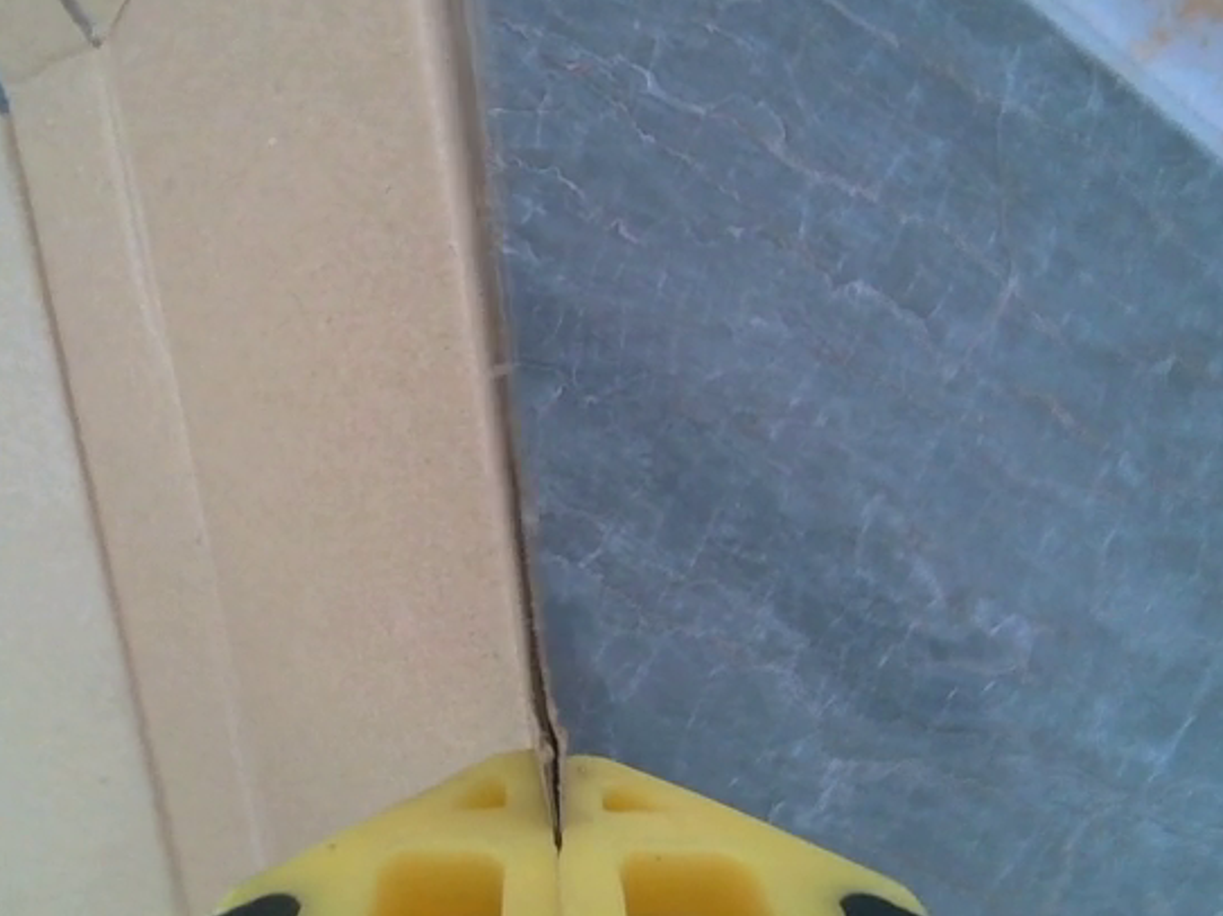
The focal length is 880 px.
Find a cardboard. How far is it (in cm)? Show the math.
Pixel: (249, 136)
Opposite edges: (74, 421), (498, 302)
Size in pixels = √((498 - 74)² + (421 - 302)²) = 440 px
Physical size ≈ 15.8 cm
Depth = focal length × physical size / size in pixels = 880 × 15.8 / 440 = 31.6 cm
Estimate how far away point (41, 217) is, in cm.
31.0
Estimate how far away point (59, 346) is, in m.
0.31
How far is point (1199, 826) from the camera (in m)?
0.32
